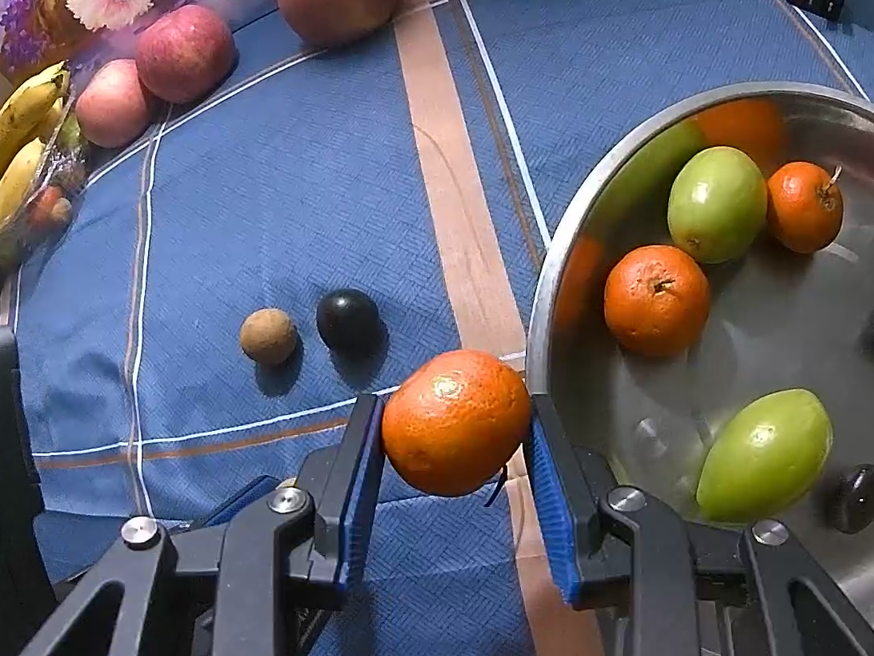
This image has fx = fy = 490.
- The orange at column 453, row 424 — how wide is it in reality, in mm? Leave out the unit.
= 28
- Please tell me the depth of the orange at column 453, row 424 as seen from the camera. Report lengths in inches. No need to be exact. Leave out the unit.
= 4
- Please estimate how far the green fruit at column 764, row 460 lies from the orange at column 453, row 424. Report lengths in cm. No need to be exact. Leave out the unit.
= 10
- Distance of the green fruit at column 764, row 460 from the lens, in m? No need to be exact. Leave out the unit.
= 0.12
